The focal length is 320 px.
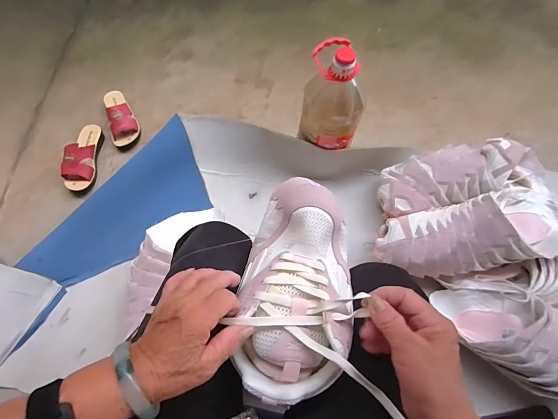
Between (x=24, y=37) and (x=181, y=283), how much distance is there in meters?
1.401

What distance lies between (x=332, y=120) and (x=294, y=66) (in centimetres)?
51.8

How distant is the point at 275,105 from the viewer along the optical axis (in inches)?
43.90

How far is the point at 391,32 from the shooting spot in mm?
1337

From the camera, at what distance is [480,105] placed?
3.820ft

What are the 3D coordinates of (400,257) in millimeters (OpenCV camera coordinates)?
(276, 111, 764)

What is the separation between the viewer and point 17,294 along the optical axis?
2.442 ft

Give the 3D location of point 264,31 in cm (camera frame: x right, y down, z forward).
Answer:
(-6.1, -68.6, 126.1)

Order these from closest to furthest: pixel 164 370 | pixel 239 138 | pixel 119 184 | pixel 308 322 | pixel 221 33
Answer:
pixel 164 370, pixel 308 322, pixel 119 184, pixel 239 138, pixel 221 33

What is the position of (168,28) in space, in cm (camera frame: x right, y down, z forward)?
(-44.2, -72.0, 127.3)

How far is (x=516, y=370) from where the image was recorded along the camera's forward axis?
67.4 centimetres

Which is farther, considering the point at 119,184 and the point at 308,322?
the point at 119,184

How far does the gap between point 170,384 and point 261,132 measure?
0.752 meters

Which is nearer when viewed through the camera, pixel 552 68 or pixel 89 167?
pixel 89 167

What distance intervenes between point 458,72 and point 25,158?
4.884 ft

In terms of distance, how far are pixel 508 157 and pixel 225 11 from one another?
115.4 centimetres

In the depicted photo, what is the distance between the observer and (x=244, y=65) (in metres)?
1.170

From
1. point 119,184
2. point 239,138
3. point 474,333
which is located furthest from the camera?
point 239,138

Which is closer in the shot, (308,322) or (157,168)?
(308,322)

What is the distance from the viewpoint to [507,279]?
77.0 centimetres

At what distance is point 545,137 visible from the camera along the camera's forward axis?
1.083 m

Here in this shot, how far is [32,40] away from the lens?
3.800 feet

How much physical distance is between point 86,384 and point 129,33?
1366 millimetres
